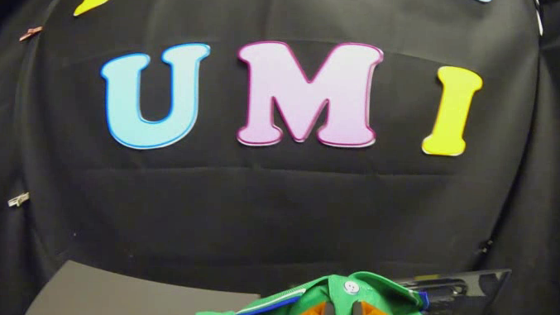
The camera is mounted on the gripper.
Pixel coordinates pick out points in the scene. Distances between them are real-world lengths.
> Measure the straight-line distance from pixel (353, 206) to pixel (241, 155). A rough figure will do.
Taking depth into account, pixel (353, 206) and pixel (241, 155) are 14 in apart.
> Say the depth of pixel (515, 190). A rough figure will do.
The camera is separated from pixel (515, 190) by 27 in.
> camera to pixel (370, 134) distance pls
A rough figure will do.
From where the picture was taken, pixel (370, 134) is about 28 in away.
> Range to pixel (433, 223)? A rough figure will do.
The estimated depth of pixel (433, 223) from the camera is 29 in.
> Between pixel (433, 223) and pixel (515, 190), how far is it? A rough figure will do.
Straight-line distance, pixel (515, 190) to pixel (433, 223): 14 in.
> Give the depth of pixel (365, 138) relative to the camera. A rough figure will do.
From where the picture was taken, pixel (365, 138) is about 28 in away.
